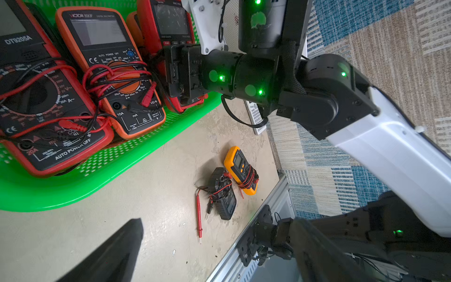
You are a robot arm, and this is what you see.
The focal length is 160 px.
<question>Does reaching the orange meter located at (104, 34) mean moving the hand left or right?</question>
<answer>left</answer>
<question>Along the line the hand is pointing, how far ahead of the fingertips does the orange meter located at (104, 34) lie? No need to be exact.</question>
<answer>About 0.18 m, forward only.</answer>
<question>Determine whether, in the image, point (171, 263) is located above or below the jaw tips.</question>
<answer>Point (171, 263) appears below the jaw tips in the image.</answer>
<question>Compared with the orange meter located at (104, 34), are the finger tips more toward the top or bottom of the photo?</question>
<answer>The finger tips are closer to the bottom edge than the orange meter located at (104, 34).</answer>
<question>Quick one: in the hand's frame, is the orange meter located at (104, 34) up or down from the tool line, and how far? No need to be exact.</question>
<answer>Shift 0.11 m up.</answer>
